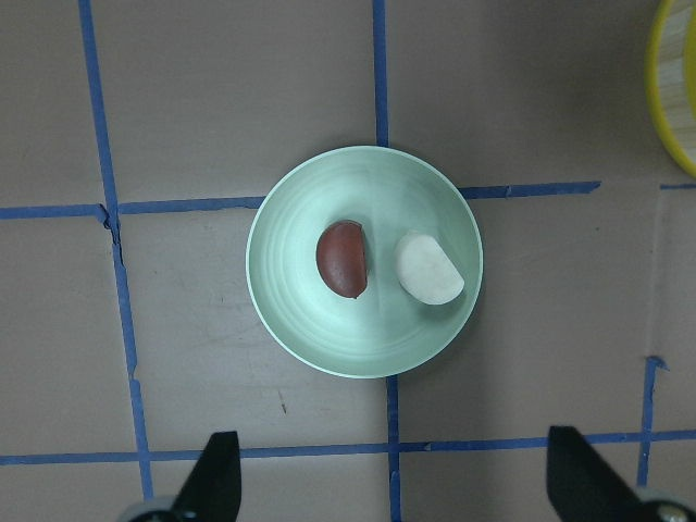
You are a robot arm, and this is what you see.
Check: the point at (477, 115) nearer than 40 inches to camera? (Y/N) Y
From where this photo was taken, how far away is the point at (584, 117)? Roughly 16.7 inches.
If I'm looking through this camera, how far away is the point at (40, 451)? Roughly 19.1 inches from the viewpoint.
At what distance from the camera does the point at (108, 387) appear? The point at (108, 387) sits about 18.6 inches away.
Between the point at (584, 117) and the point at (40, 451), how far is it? Looks like 23.1 inches.
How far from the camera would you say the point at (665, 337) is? The point at (665, 337) sits about 18.2 inches away.
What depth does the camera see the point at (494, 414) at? I'd say 18.8 inches.
